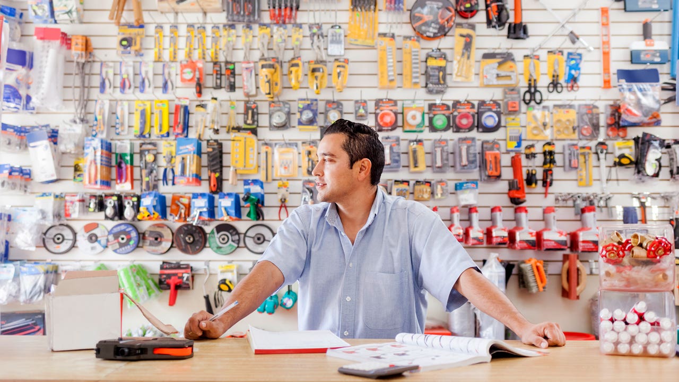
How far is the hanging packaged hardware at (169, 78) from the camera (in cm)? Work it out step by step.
Opposite edges: (169, 62), (168, 94)
Real span ≈ 25.0 cm
Apparent span = √((169 - 168)² + (94 - 62)²) = 32 px
Focal length ≈ 510 px
Depth = focal length · real span / apparent span = 510 · 25.0 / 32 = 398.4 cm
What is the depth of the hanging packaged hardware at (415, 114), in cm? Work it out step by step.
Opposite edges: (413, 100), (413, 132)
Real span ≈ 24.6 cm
Apparent span = 132 - 100 = 32 px
Depth = focal length · real span / apparent span = 510 · 24.6 / 32 = 392.1 cm
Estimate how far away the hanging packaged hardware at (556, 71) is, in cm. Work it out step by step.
Opposite edges: (558, 50), (558, 93)
Real span ≈ 33.6 cm
Apparent span = 93 - 50 = 43 px
Depth = focal length · real span / apparent span = 510 · 33.6 / 43 = 398.5 cm
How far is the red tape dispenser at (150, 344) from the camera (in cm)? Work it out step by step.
Opposite edges: (95, 344), (193, 343)
Real span ≈ 24.7 cm
Apparent span = √((193 - 95)² + (344 - 343)²) = 98 px
Depth = focal length · real span / apparent span = 510 · 24.7 / 98 = 128.5 cm
